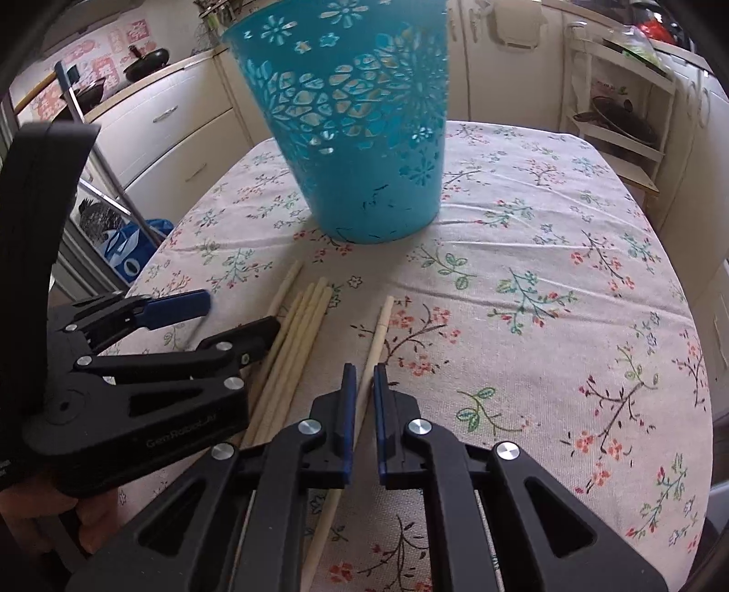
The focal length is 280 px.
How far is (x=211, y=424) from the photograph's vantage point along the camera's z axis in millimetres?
78

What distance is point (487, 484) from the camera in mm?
62

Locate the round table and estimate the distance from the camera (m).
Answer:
[569, 283], 0.139 m

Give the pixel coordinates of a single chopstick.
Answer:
(378, 332)

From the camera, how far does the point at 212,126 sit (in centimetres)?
100.0

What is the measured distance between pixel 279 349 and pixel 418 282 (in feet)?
0.29

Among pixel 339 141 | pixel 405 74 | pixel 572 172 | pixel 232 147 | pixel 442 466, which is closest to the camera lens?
pixel 442 466

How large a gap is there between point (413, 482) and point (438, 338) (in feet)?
0.27

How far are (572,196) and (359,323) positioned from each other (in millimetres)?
215

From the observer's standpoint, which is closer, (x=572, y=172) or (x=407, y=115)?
(x=407, y=115)

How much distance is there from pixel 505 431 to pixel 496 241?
0.395ft

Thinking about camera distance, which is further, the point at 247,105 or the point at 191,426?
the point at 247,105

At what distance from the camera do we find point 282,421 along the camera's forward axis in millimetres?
124

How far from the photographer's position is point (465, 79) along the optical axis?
0.73m

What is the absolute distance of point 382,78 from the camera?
97 mm

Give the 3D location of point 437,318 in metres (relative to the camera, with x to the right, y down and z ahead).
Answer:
(0.037, 0.007, 0.145)

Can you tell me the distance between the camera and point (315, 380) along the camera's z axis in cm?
13.6

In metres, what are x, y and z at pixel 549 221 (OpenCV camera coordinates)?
(0.137, -0.063, 0.171)

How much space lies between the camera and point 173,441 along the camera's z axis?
6.4 centimetres
